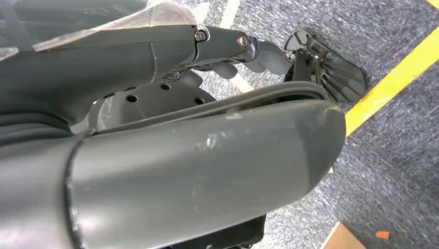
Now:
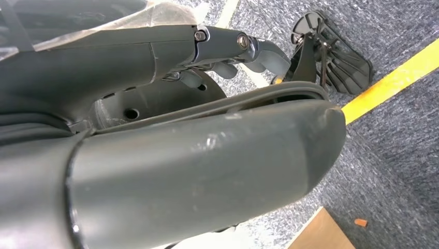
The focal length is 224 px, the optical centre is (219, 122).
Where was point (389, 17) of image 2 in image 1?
[374, 25]
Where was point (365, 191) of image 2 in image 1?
[381, 200]
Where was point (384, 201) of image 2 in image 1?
[403, 208]
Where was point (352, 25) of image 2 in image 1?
[340, 37]
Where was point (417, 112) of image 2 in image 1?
[419, 112]
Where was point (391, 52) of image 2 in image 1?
[382, 57]
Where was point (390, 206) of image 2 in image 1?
[411, 213]
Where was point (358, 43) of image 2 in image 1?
[348, 53]
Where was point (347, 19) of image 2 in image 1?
[334, 32]
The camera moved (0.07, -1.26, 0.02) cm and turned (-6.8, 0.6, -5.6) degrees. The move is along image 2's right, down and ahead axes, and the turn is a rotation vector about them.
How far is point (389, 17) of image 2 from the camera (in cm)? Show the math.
Same point in image 1: (374, 25)
Lens distortion: small
With the camera's turn undone = (374, 25) rotated by (6.8, -0.6, 5.6) degrees = (390, 9)
Shift in y = 9 − 17 = -8 px, too small to triangulate
Depth ≈ 39.3 cm
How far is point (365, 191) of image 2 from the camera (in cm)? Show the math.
Same point in image 1: (381, 200)
Lens distortion: small
With the camera's turn undone = (381, 200) rotated by (6.8, -0.6, 5.6) degrees = (365, 185)
Shift in y = 185 − 191 = -6 px, too small to triangulate
Depth ≈ 50.4 cm
